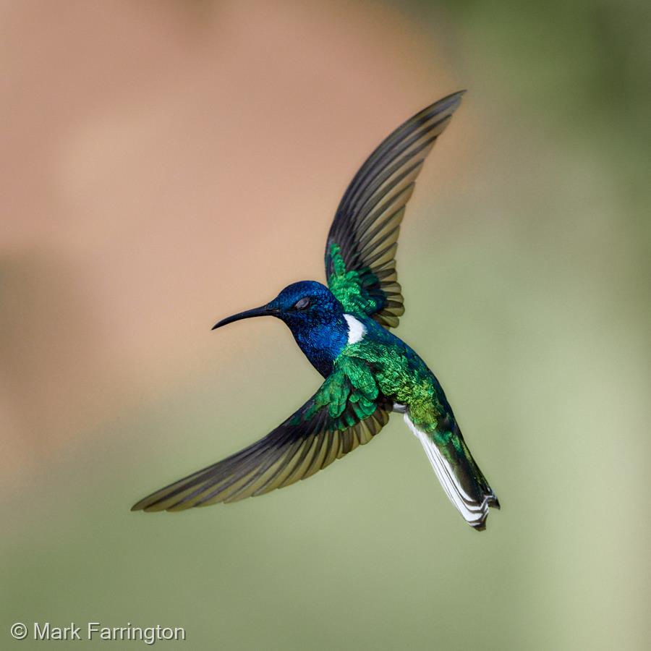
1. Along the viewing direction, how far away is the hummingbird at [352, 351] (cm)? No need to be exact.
It's roughly 37 cm from the lens.
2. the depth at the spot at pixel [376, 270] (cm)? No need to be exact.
It's roughly 40 cm from the lens.
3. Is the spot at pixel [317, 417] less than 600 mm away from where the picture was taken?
Yes
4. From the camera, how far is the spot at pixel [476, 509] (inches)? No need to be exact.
The camera is 15 in from the spot at pixel [476, 509].
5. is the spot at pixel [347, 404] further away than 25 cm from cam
Yes
